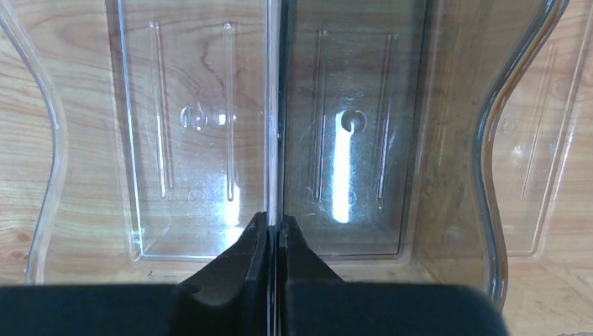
From where the camera stands, is point (450,324) or point (175,80) closer?
point (450,324)
Checking: how far is point (175,80) from point (450,324)? I need it in cm. Leave out the unit.
15.9
Which is the more faraway one, point (110,186) or point (420,265)?
point (420,265)
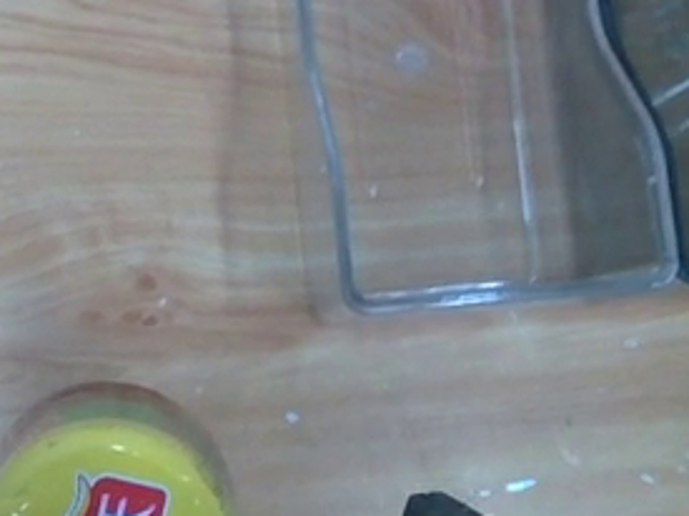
Checking: how far is point (36,204) from point (53,199)? I need it in cm. Leave out the unit.
0.5
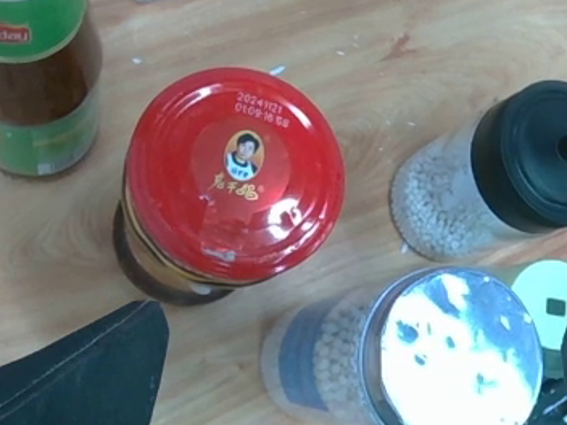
Checking: how far is point (537,156) from point (234,285)? I need it in cm. Leave out the unit.
13.6
